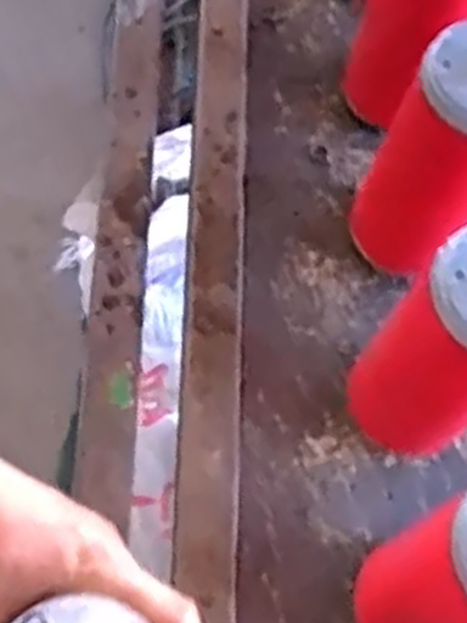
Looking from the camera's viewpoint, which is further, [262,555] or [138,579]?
[262,555]

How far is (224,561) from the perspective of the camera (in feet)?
1.854

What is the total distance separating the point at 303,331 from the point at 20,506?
0.285 m

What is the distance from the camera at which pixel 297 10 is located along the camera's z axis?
2.454 ft

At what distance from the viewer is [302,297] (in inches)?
25.56

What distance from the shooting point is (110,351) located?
0.616 m

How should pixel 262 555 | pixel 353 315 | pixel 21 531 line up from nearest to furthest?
pixel 21 531, pixel 262 555, pixel 353 315

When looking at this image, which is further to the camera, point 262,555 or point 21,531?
point 262,555

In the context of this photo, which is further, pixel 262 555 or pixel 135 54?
pixel 135 54

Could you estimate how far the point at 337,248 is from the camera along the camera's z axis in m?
0.663

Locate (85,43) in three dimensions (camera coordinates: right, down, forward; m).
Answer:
(-0.247, -0.446, 1.590)

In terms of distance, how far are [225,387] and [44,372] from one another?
2.847 ft

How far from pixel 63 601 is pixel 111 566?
0.99 inches

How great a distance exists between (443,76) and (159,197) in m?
0.765

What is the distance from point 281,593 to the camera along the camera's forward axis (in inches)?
22.26

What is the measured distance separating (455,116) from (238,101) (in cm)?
21.9

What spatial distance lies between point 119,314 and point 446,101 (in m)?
0.242

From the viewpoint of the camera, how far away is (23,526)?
1.306 feet

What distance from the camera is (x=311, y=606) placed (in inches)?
22.23

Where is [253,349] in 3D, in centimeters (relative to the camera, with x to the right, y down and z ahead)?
(1.2, 2.5, 63.0)

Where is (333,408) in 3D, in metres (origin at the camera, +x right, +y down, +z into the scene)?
(0.063, 0.062, 0.618)

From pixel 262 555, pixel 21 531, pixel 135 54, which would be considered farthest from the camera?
pixel 135 54

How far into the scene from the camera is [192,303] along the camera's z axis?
643mm
